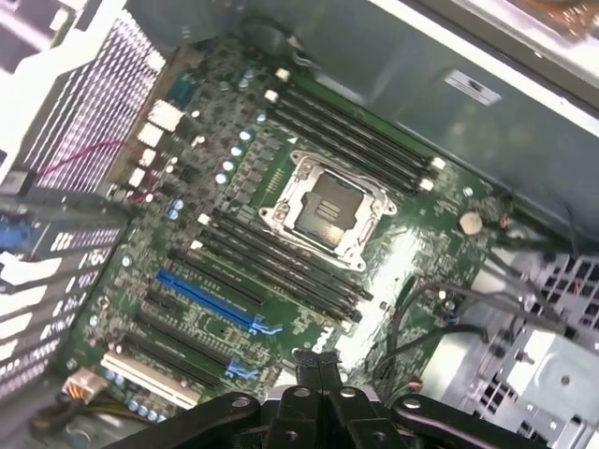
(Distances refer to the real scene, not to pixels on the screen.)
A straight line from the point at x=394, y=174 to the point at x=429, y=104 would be 74 mm long.
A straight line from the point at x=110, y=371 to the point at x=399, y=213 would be 279 mm long.
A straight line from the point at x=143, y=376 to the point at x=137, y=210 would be 139 mm long.
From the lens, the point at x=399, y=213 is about 319 mm away.
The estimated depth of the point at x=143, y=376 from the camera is 302 mm.
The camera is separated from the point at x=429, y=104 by 254 mm.
